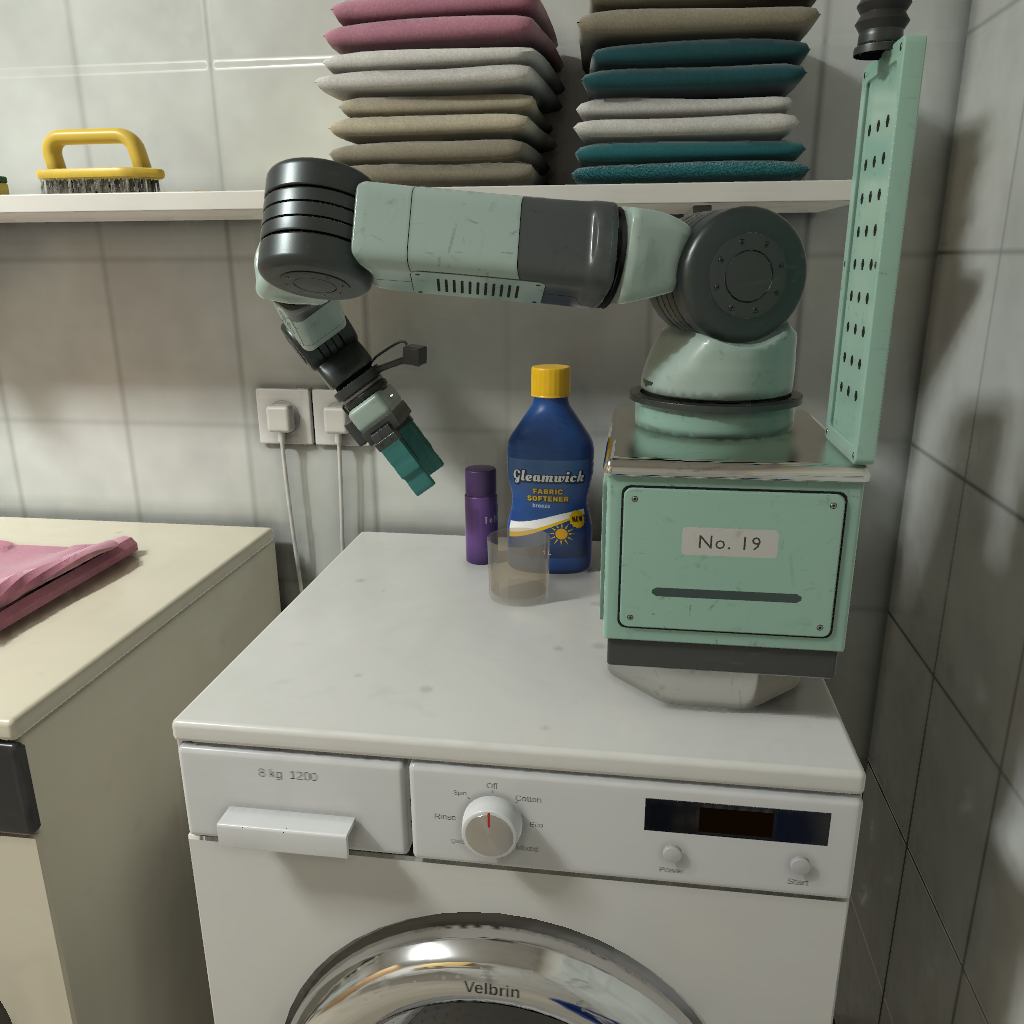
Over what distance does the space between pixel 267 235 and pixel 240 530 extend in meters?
0.659

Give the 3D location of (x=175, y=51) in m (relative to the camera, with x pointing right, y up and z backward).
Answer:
(-0.456, 0.624, -1.129)

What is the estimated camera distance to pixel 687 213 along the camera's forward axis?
1011mm

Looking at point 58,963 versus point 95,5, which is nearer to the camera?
point 58,963

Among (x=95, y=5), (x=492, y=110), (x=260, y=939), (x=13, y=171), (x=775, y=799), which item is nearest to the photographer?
(x=775, y=799)

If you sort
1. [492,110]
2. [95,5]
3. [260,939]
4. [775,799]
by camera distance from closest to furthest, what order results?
[775,799]
[260,939]
[492,110]
[95,5]

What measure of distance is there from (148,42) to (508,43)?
56.8 cm

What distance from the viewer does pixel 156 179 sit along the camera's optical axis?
1059 millimetres

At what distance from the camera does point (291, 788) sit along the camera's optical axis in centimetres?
74.9

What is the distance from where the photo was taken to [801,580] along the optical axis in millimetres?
683

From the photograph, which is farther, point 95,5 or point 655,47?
point 95,5

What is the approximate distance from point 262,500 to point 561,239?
76.5cm

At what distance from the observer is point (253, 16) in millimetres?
1103

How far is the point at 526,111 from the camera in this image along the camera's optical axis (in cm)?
89.4

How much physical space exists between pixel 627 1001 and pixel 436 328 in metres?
0.854

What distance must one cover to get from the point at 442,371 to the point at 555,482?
0.901 ft

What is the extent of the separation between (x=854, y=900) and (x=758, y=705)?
2.564ft

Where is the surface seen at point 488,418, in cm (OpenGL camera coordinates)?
(-3.4, 13.6, -121.5)

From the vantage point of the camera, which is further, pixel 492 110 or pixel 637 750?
pixel 492 110

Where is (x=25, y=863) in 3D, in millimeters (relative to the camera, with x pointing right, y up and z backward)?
(-467, -337, -800)

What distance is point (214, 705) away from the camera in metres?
0.775

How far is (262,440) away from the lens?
4.154 feet

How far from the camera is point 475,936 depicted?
74.6 centimetres
